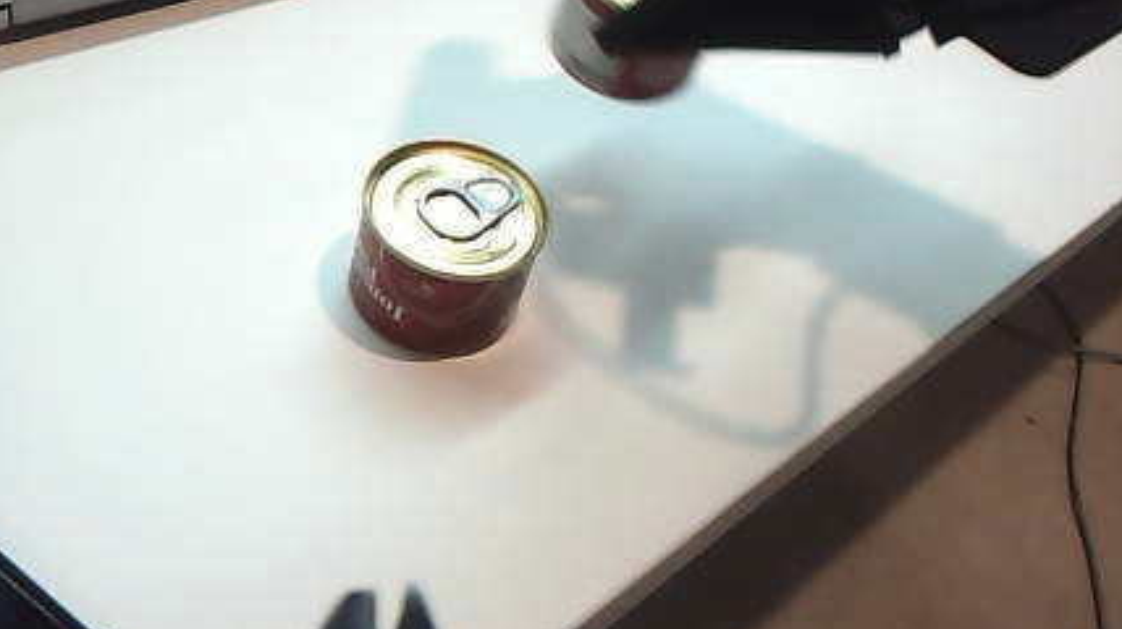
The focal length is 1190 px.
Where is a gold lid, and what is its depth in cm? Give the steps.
Pixel: (457, 210)
Edge pixels: (373, 169), (537, 251)
Apparent size = √((537 − 373)² + (251 − 169)²) = 183 px
Real size ≈ 5.3 cm
Distance = focal length × real size ÷ apparent size = 1190 × 5.3 ÷ 183 = 34.5 cm
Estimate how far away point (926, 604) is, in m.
1.16
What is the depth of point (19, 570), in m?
0.27
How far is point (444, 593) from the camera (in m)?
0.29
